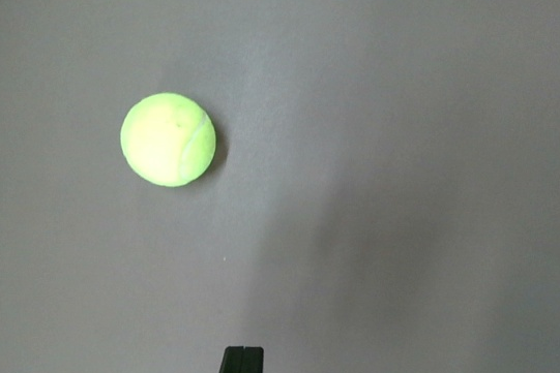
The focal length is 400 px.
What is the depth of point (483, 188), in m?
0.313
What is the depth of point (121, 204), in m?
0.348
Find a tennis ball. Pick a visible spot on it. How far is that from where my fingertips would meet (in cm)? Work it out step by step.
Where the fingertips would meet: pixel (243, 369), depth ≈ 16.4 cm
Tennis ball: pixel (167, 133), depth ≈ 27.2 cm
Forward = object depth - fingertip depth = 27.2 - 16.4 = 10.8 cm
Right of the fingertips ≈ -5.8 cm
Down from the fingertips ≈ -12.0 cm
Distance = √(forward² + right² + down²) = √(10.8² + (-5.8)² + (-12.0)²) = 17.2 cm
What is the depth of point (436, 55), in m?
0.300
